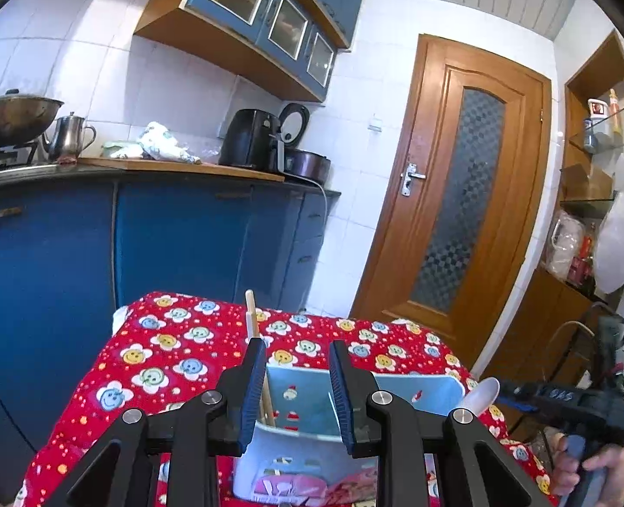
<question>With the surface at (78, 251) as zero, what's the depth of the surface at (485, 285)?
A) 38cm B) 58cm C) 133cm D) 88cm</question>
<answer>D)</answer>
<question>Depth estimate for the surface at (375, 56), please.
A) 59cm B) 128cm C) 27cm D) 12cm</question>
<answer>B)</answer>
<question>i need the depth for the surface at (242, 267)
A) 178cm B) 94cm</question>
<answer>B)</answer>
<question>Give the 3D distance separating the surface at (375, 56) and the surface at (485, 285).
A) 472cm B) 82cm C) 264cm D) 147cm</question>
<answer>D)</answer>
